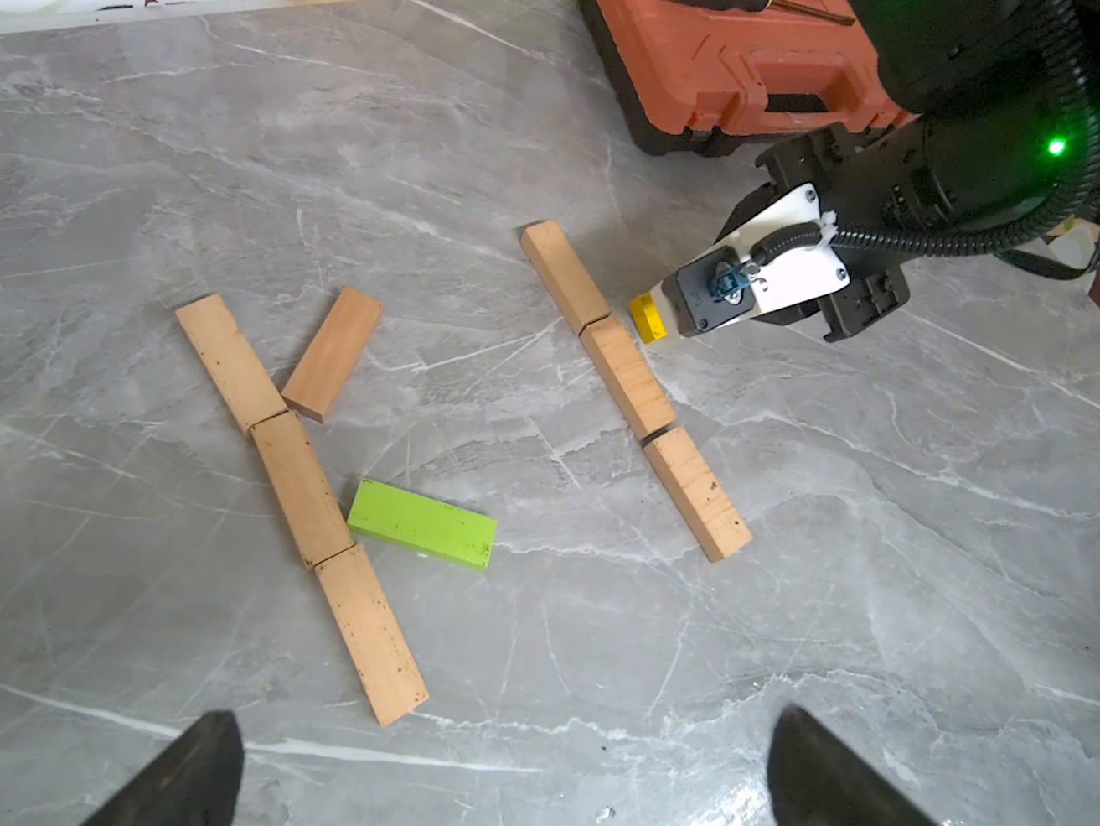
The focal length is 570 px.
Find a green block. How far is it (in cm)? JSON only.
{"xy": [423, 526], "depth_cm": 29.1}
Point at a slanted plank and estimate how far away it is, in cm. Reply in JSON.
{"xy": [331, 354], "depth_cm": 31.4}
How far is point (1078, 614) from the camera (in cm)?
38.6
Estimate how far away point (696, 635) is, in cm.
31.8
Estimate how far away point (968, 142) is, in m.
0.226
